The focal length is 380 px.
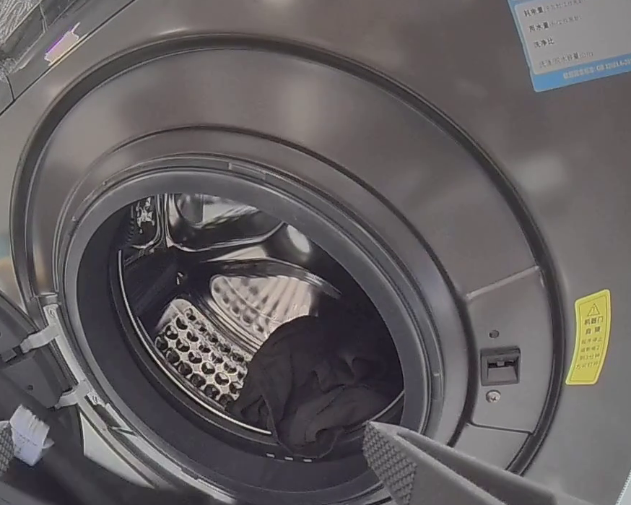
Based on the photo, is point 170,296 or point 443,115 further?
point 170,296

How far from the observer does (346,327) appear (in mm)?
453

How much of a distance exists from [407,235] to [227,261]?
1.408ft

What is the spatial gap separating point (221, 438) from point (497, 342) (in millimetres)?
306

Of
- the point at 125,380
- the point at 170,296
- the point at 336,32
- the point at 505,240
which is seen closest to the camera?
the point at 336,32

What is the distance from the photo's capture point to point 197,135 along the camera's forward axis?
20.3 centimetres

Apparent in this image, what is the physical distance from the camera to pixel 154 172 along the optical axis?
21.4cm

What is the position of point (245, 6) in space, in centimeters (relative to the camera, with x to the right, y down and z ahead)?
(-2.6, -11.7, 15.8)

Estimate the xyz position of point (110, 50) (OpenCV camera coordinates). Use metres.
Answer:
(-0.113, -0.122, 0.180)

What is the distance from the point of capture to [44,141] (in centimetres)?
23.0

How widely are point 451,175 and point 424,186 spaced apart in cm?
1.4

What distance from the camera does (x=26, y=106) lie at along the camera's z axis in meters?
0.21

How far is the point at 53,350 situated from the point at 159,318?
0.792ft

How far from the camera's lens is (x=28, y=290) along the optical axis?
31.1 centimetres

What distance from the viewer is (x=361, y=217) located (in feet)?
0.65

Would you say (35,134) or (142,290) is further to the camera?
(142,290)

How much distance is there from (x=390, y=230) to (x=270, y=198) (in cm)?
6.5

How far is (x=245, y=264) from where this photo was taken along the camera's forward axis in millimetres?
576

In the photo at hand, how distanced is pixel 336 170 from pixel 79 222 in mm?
202

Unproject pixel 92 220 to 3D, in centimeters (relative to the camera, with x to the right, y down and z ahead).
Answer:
(-16.4, -2.4, 24.5)

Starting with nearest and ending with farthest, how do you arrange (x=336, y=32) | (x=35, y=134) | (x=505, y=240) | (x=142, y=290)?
(x=336, y=32) < (x=505, y=240) < (x=35, y=134) < (x=142, y=290)

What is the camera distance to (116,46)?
0.586 feet
